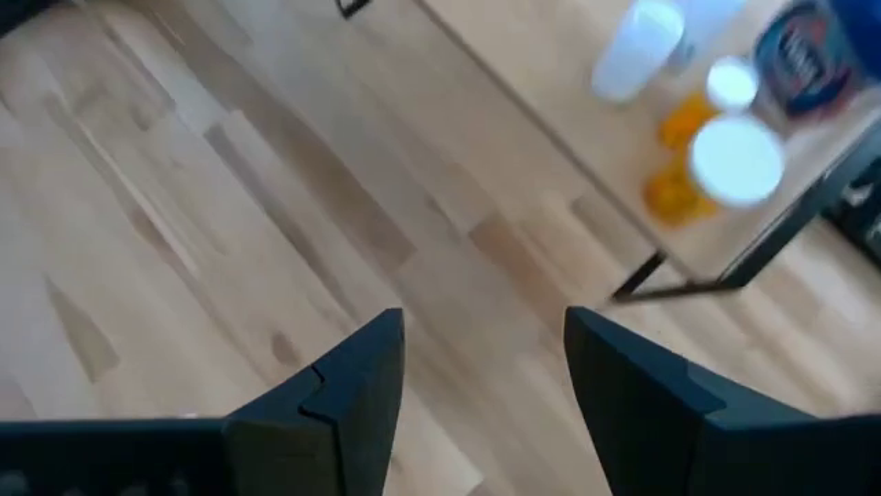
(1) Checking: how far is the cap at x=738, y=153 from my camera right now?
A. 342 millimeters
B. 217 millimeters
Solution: B
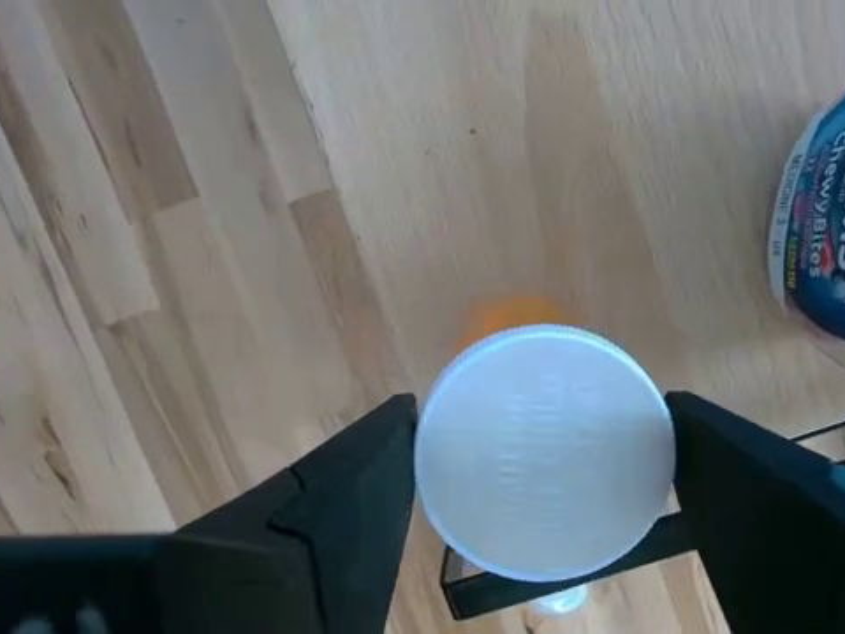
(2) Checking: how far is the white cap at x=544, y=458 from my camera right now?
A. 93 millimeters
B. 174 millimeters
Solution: A
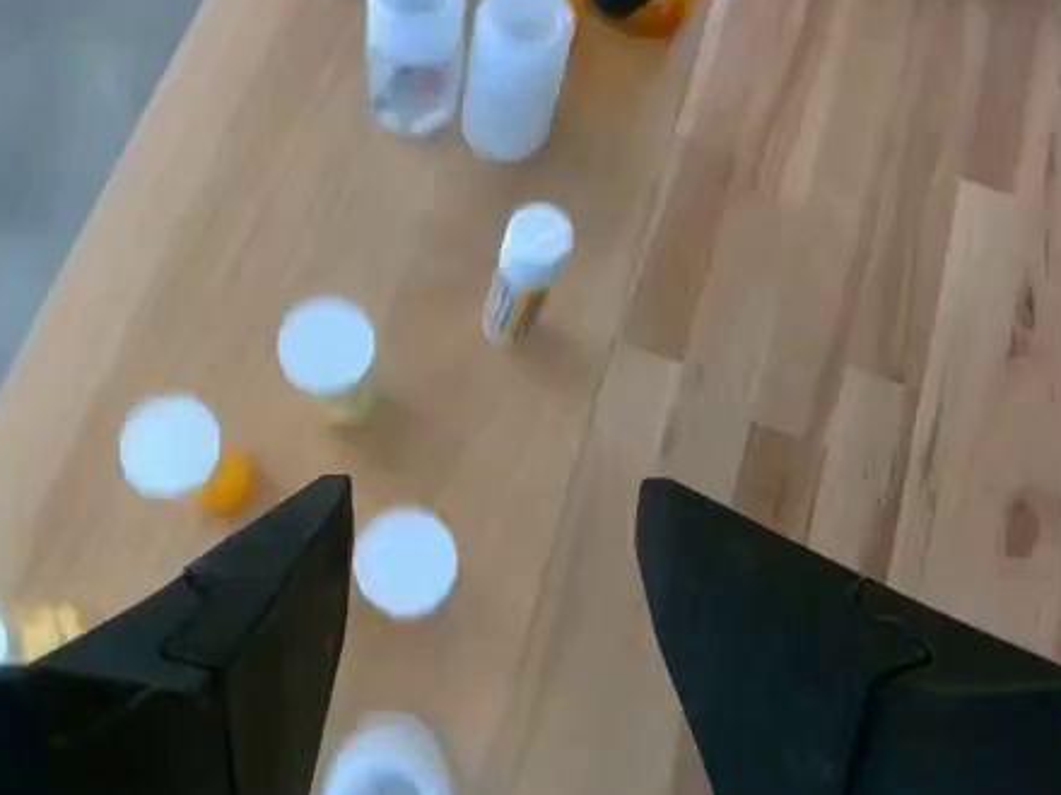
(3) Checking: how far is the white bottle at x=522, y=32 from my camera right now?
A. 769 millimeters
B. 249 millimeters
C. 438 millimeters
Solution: B
